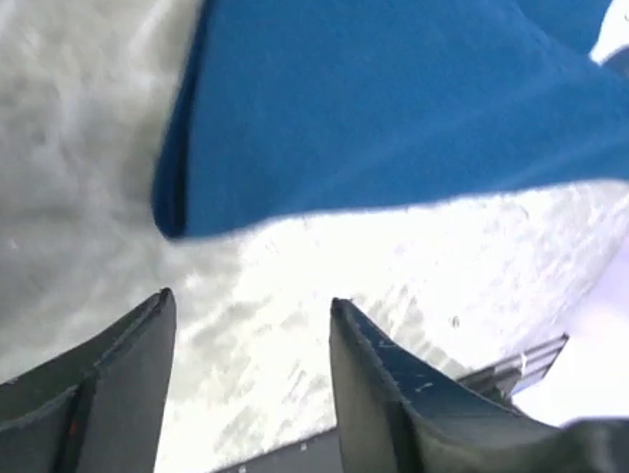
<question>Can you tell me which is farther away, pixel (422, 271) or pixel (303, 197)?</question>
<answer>Pixel (422, 271)</answer>
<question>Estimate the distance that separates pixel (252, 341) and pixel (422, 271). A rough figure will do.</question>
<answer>127 millimeters</answer>
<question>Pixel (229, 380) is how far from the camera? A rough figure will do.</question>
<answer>244 millimeters</answer>
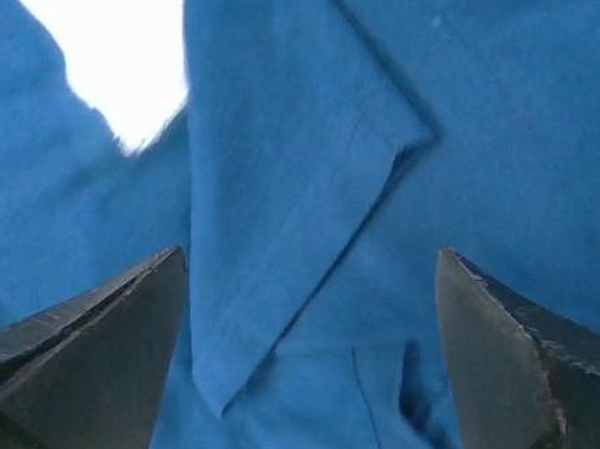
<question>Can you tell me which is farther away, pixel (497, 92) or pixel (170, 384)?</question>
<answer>Pixel (170, 384)</answer>
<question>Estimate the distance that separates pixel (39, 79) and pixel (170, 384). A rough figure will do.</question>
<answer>147 millimeters</answer>
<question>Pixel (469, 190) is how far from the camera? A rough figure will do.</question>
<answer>178 millimeters</answer>
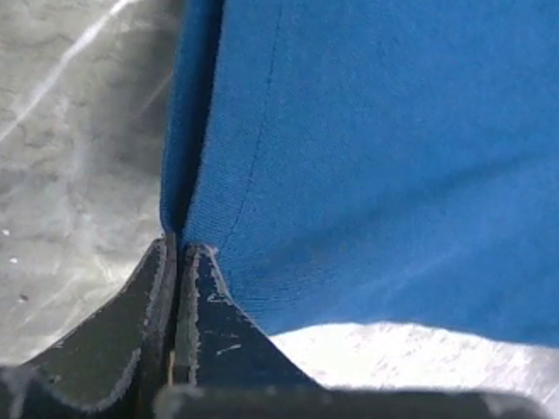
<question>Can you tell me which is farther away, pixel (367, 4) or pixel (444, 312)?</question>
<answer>Pixel (444, 312)</answer>
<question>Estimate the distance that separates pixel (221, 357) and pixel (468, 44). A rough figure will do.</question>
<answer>231 millimeters</answer>
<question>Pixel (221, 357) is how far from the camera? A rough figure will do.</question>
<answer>84 millimeters</answer>
